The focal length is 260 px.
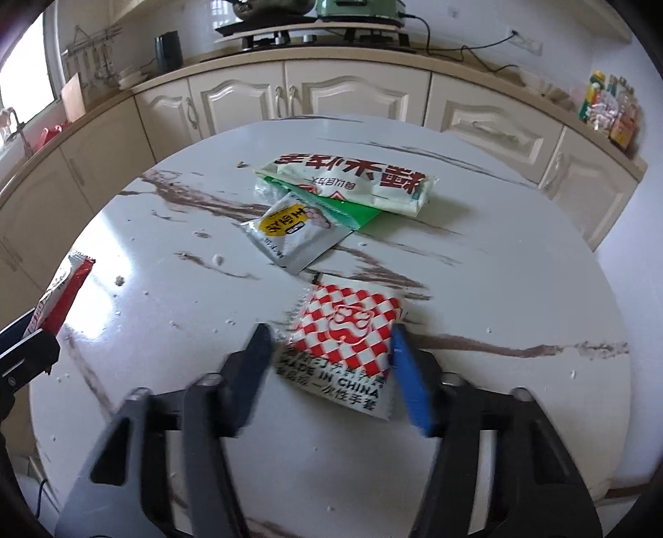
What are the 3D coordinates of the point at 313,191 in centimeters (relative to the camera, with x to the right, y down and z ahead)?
(-1.1, -5.7, 18.6)

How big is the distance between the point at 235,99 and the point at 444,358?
2.961 feet

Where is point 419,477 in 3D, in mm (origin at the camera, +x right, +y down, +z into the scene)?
(41, 95, 81)

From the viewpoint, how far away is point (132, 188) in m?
0.232

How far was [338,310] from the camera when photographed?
129mm

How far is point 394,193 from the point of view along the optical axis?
0.173 m

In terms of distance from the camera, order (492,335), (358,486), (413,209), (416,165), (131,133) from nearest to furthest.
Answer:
1. (358,486)
2. (492,335)
3. (413,209)
4. (416,165)
5. (131,133)

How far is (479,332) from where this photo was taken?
0.409ft

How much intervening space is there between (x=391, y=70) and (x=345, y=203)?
0.570 m

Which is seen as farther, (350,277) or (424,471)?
(350,277)

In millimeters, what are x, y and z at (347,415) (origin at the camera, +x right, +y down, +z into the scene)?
(9, 68, 102)

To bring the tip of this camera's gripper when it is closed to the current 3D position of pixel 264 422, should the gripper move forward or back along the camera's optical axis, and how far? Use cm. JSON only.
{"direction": "back", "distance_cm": 2.9}

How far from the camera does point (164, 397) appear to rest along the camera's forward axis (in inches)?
2.62

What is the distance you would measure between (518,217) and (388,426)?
0.699ft

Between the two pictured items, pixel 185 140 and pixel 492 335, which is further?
pixel 185 140

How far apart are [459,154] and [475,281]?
19.1cm

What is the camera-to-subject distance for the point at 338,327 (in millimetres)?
122

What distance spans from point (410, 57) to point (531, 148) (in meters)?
0.407

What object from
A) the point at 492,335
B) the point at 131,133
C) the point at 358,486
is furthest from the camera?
the point at 131,133

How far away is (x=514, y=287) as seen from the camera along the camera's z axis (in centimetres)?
14.3

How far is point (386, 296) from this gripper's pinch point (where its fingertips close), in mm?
36

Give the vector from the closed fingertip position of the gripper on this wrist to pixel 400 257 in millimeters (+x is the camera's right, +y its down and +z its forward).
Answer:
(46, -42, 30)

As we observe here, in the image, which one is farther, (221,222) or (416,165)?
(416,165)

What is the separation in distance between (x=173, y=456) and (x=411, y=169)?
0.935ft

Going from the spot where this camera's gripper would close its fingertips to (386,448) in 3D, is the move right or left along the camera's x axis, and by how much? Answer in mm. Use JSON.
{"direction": "right", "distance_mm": 25}

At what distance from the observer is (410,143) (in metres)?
0.265

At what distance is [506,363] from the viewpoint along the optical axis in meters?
0.111
